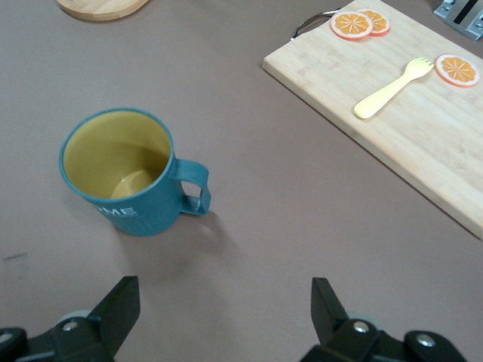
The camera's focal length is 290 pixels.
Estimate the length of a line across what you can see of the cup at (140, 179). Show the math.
Physical span ≈ 11.5 cm
Endpoints: (83, 121), (177, 216)
Span in pixels = √((177 - 83)² + (216 - 121)²) = 134 px
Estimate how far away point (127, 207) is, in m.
0.217
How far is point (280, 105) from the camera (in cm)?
36.9
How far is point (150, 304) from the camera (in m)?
0.258
